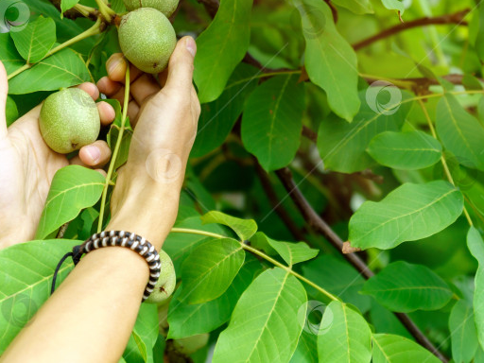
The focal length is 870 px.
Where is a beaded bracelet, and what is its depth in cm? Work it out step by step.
Location: (122, 243)
Edges: (63, 255), (158, 257)
Apparent span = √((158 − 63)² + (257 − 255)²) = 95 px
True span ≈ 6.4 cm
Distance from the camera = focal length × true span ÷ apparent span = 870 × 6.4 ÷ 95 = 58.6 cm
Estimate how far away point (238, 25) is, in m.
0.717
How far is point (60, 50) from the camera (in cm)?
67.6
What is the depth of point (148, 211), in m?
0.619
